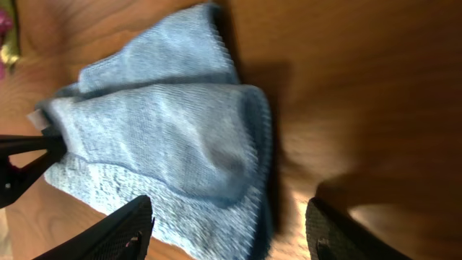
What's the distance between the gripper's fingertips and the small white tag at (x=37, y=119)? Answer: ~10.7 inches.
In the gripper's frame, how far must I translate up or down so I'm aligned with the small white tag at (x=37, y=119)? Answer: Down by 1.0 inches.
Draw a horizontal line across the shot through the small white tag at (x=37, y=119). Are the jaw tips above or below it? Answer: Below.
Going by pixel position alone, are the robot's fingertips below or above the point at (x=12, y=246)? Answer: Above.
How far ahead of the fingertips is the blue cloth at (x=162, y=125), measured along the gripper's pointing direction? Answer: ~2.1 inches.
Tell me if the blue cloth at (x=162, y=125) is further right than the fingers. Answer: No.
